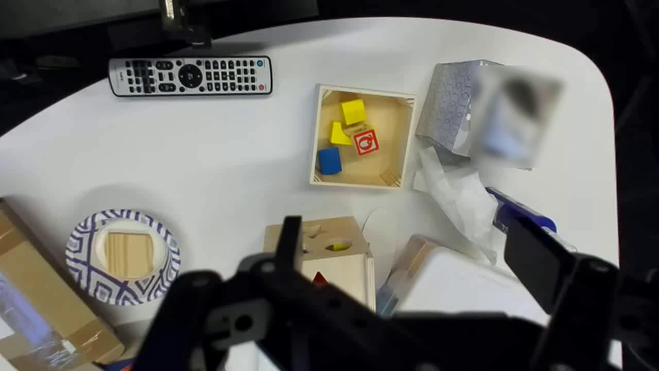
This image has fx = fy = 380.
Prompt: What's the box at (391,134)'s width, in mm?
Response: 135mm

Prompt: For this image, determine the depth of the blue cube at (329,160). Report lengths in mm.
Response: 540mm

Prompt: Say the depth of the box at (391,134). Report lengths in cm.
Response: 56.4cm

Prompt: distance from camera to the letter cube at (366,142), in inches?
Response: 19.7in

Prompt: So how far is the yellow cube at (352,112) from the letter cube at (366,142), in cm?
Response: 4.6cm

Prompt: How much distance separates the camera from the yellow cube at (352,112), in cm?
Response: 50.4cm

